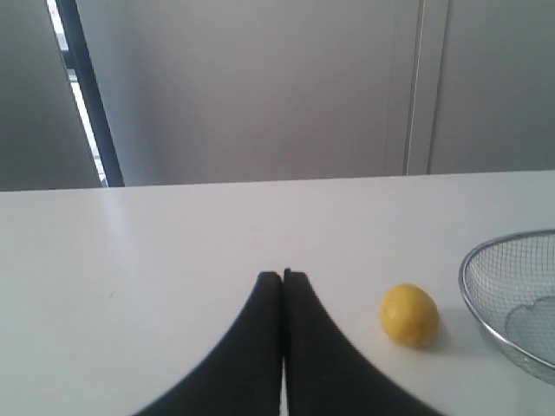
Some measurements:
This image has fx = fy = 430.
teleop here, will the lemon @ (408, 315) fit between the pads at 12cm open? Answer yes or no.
Yes
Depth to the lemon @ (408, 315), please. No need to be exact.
40cm
